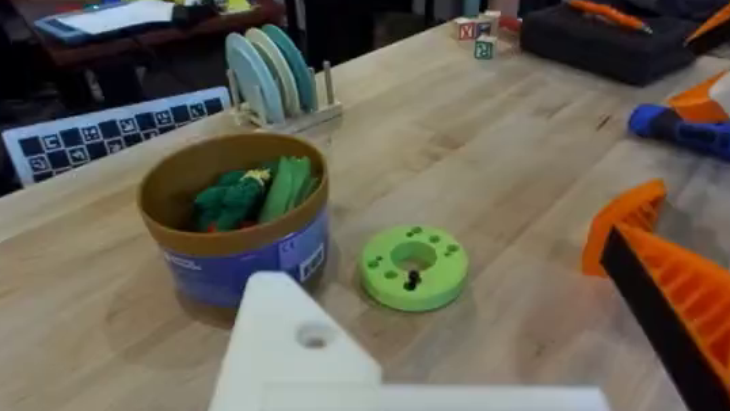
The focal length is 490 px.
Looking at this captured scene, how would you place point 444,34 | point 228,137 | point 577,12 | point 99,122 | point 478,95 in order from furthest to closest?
point 99,122 → point 444,34 → point 577,12 → point 478,95 → point 228,137

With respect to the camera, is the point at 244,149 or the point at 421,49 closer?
the point at 244,149

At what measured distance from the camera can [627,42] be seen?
2.258 feet

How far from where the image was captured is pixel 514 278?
15.88 inches

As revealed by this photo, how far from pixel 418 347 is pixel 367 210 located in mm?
173

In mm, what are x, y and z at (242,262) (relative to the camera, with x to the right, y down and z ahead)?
(-79, 37, 320)

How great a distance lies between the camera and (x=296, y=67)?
59.3cm

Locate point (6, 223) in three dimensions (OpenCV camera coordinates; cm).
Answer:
(-35.5, 1.8, 49.8)

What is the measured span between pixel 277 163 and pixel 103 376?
0.199 m

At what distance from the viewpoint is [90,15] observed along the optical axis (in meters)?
1.457

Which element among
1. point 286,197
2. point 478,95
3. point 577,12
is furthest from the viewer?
point 577,12

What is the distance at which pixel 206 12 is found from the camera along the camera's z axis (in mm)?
1450

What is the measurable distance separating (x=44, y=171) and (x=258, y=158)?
130.9 centimetres

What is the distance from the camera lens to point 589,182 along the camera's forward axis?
51.4 centimetres

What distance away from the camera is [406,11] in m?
3.091

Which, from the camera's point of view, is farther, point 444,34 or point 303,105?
point 444,34

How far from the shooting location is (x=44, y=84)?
2873 millimetres

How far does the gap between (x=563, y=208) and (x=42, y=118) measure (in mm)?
2801

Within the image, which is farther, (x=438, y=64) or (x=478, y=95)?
(x=438, y=64)

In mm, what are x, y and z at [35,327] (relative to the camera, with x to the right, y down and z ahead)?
(-253, 94, 385)

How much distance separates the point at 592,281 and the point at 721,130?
0.897 feet

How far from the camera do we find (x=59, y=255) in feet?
1.490

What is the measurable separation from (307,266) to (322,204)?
0.154 ft
